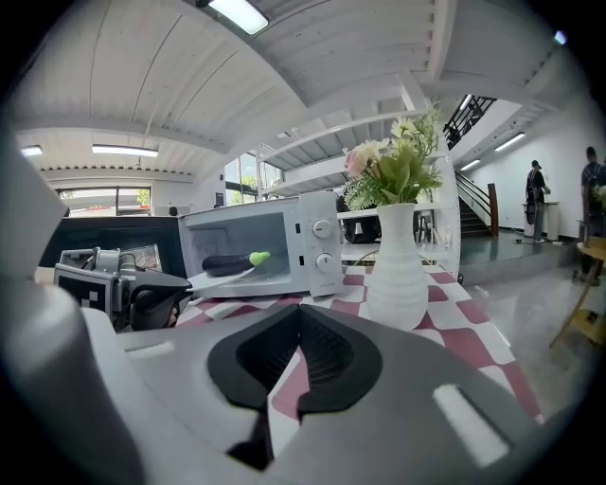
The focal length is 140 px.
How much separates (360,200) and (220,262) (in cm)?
26.9

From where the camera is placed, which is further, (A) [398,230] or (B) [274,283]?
(B) [274,283]

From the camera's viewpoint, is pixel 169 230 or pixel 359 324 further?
pixel 169 230

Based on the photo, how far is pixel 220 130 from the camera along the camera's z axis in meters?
2.040

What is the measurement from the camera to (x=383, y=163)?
6.07 inches

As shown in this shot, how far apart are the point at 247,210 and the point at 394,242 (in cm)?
30.8

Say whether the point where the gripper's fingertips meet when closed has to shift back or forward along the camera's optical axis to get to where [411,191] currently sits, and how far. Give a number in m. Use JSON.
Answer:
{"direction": "forward", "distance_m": 0.044}

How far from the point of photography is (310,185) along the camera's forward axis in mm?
1616

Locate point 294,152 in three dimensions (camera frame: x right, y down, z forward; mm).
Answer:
(-92, -994, 1548)

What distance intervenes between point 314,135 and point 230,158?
2.320 metres

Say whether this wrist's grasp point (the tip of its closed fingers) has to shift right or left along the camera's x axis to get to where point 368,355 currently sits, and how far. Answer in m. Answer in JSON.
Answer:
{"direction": "right", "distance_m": 0.035}

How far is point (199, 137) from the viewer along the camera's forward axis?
2027mm

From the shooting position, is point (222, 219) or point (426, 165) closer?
point (426, 165)

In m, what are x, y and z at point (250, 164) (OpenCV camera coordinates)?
(-1.913, -2.638, 4.765)

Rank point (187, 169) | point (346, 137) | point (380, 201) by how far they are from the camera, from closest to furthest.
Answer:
1. point (380, 201)
2. point (346, 137)
3. point (187, 169)

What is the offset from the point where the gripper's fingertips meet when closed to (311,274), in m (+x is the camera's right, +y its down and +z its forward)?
(0.028, 0.034, 0.215)

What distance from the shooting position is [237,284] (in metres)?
0.352

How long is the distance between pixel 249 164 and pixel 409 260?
5.687 metres

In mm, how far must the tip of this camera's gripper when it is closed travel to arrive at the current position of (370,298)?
159

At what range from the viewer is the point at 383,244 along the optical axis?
0.660 feet

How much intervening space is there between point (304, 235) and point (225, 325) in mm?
260

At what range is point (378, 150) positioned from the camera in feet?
0.522

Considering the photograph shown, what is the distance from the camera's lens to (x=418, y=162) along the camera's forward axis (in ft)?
0.416

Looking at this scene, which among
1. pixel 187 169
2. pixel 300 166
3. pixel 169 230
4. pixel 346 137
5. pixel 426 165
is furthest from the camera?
pixel 187 169

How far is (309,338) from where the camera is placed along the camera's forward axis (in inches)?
3.53

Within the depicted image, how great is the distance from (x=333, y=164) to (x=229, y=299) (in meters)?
1.948

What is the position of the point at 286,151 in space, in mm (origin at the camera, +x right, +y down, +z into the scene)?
(-186, -972, 1491)
